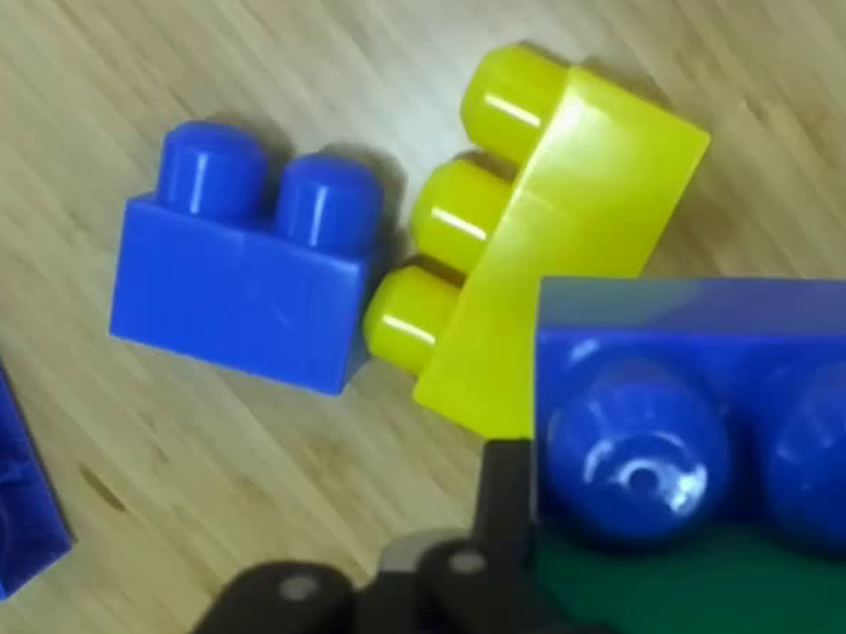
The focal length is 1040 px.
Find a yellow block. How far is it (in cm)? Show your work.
Pixel: (565, 222)
Endpoints: (435, 409), (606, 81)
Span in the image = sqrt((606 - 435)^2 + (409 - 81)^2) = 370 px
Actual span ≈ 9.3 cm
Depth = focal length * actual span / span in the image = 1040 * 9.3 / 370 = 26.1 cm
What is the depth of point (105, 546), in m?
0.329
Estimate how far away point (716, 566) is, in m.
0.141
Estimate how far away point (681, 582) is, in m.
0.137
